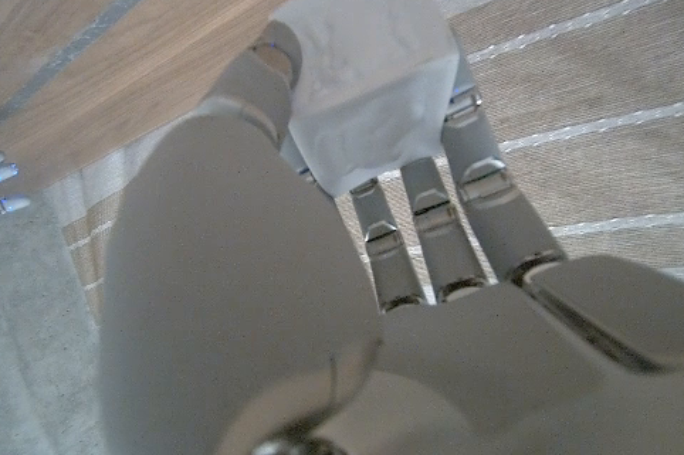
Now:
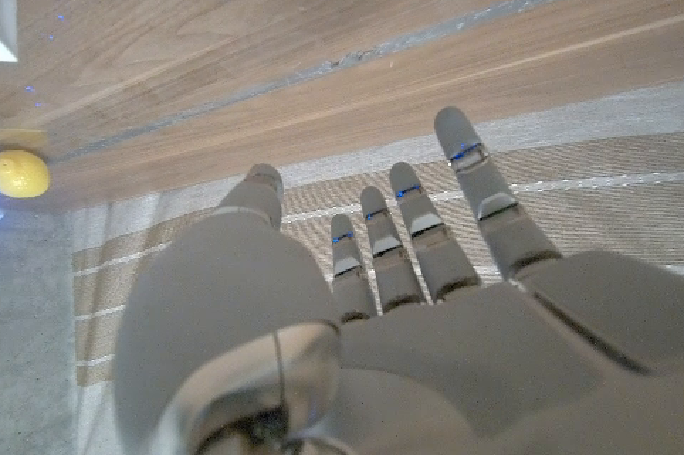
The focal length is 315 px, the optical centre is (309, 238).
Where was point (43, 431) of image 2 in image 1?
[84, 390]
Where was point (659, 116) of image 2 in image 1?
out of view
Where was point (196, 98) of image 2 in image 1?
[75, 18]
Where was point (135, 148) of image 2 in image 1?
[57, 101]
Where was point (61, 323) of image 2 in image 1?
[72, 296]
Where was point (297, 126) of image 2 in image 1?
[220, 31]
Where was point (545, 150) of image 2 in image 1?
out of view
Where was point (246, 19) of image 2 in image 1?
out of view
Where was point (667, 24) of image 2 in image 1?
out of view
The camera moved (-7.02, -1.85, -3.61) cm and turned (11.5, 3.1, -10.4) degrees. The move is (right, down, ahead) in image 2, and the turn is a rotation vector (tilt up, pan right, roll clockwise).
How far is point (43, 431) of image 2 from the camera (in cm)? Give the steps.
Match in image 1: (84, 390)
Lens distortion: small, but non-square pixels can throw off triangulation
Estimated depth ≈ 75.0 cm
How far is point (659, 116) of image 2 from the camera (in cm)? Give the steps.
Match in image 1: out of view, so can't triangulate
Estimated depth ≈ 38.1 cm
